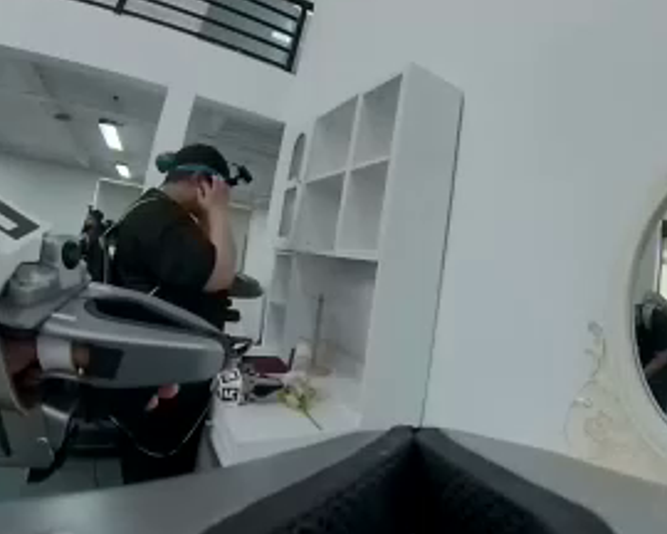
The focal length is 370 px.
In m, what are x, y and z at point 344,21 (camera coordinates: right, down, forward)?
(0.017, -1.657, 2.265)

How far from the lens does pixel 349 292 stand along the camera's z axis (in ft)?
4.90

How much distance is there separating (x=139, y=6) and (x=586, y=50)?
125.25 inches

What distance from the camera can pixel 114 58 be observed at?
246.0cm

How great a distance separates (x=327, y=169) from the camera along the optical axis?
155.2 cm

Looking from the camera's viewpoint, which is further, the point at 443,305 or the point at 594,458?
the point at 443,305

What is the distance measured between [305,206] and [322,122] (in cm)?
38.5

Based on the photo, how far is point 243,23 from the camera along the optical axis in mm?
2893

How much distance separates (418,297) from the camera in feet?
3.68

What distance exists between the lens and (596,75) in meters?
0.72

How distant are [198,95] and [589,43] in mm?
2715

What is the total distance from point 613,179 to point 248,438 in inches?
42.52

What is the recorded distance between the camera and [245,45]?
2940mm

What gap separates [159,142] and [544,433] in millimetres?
2882

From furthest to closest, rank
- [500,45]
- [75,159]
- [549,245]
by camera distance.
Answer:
[75,159] > [500,45] > [549,245]

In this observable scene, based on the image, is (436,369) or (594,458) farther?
(436,369)

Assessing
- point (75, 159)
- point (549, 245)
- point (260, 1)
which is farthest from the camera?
point (75, 159)

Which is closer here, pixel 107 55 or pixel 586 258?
pixel 586 258

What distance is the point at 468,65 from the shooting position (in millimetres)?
1154

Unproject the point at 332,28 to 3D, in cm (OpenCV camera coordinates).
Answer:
(-6.8, -172.6, 246.1)

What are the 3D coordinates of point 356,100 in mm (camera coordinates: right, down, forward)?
(73, -632, 1346)

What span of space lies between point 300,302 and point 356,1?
1.97m

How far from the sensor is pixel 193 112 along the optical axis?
2.96 metres
